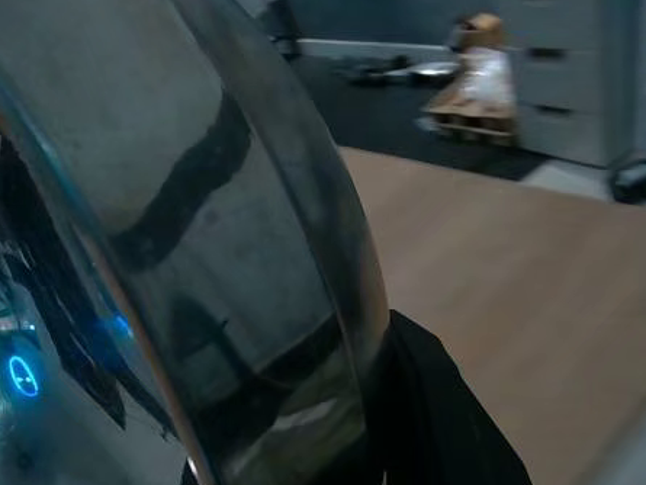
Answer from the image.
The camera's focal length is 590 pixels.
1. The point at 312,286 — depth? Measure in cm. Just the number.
6.4
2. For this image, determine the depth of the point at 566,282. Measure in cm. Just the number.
25.0
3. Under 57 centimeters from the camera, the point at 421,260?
yes
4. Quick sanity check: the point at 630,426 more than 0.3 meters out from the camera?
no
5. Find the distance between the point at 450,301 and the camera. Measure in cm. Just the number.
26.2
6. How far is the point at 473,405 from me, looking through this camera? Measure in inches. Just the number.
3.0
